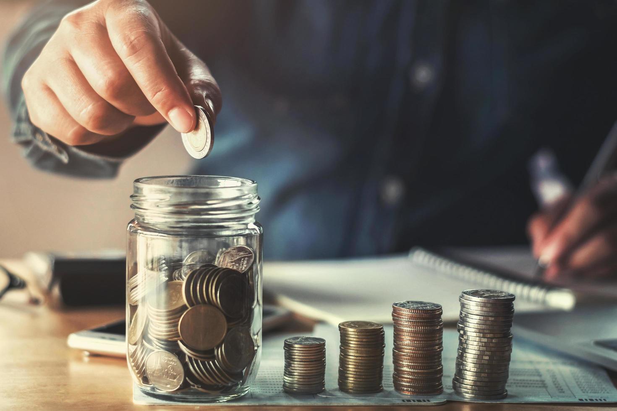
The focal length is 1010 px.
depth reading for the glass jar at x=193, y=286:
436 mm
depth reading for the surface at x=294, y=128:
944 mm
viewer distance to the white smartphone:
529 mm
